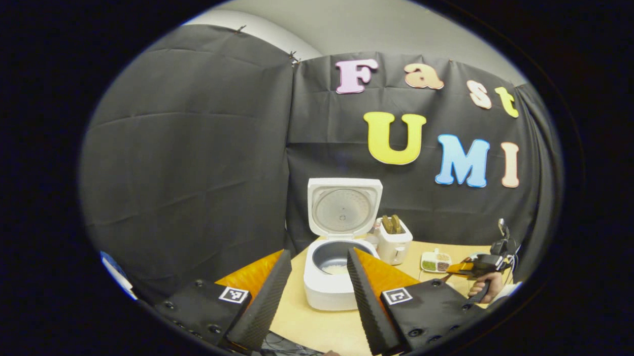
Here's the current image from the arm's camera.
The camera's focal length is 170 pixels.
Calculate the distance from the little rice near <334, 269> to the spot at pixel <433, 245>. Tell me briefly.
65.5 centimeters
Which is farther away in this picture, the little rice near <334, 269> or the white rice cooker near <330, 291>? Answer in a sentence.
The little rice, it's more distant.
Which is closer to the camera if you compare the spot at pixel <275, 79> and the spot at pixel <443, 252>? Answer in a sentence.
The spot at pixel <443, 252> is closer to the camera.
Find which of the spot at pixel <305, 108> and the spot at pixel <215, 97> lies farther from the camera. Answer in a sentence.
The spot at pixel <305, 108> sits farther back.
Could you work out the distance between the spot at pixel <215, 97> and the spot at pixel <185, 216>? Tell me briefly.
roughly 69.8 centimeters
For this image, determine the depth of the spot at pixel <185, 216>. Tell me briefly.
55.1 centimeters or so.
